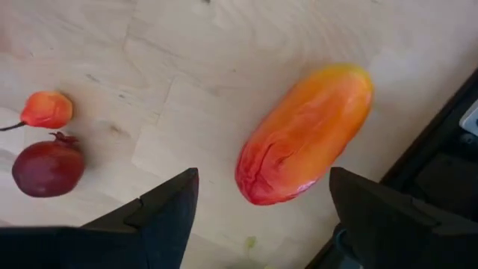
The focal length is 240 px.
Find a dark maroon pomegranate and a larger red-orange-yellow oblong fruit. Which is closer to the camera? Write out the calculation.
Dark maroon pomegranate: pixel (48, 165), depth ~ 18.9 cm
Larger red-orange-yellow oblong fruit: pixel (299, 139), depth ~ 15.0 cm
Comparison: 15.0 < 18.9
Closer: larger red-orange-yellow oblong fruit
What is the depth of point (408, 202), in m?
0.072
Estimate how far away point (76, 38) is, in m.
0.187
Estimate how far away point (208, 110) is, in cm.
20.0
